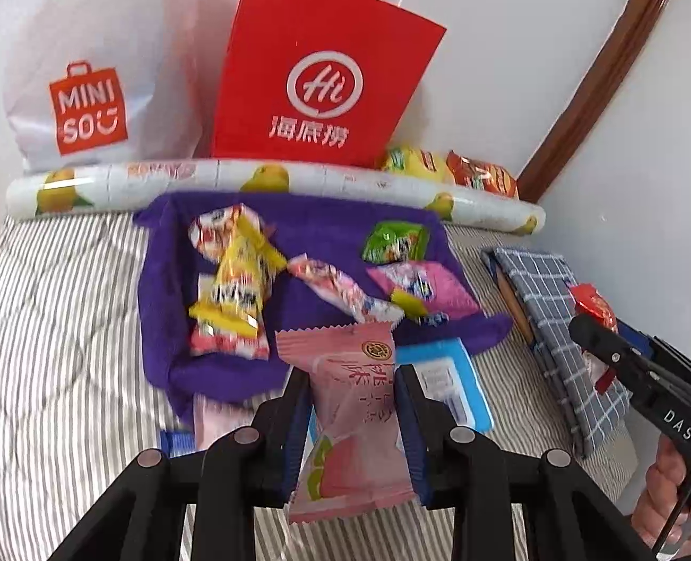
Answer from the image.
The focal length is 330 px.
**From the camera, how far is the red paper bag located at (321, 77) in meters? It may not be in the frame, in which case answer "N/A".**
Roughly 0.305 m.

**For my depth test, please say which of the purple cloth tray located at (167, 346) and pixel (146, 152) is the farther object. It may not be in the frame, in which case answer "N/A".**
Pixel (146, 152).

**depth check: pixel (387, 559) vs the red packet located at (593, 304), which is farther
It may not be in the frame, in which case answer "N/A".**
Pixel (387, 559).

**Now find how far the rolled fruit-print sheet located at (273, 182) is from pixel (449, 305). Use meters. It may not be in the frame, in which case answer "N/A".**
Roughly 0.229 m.

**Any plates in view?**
Nope.

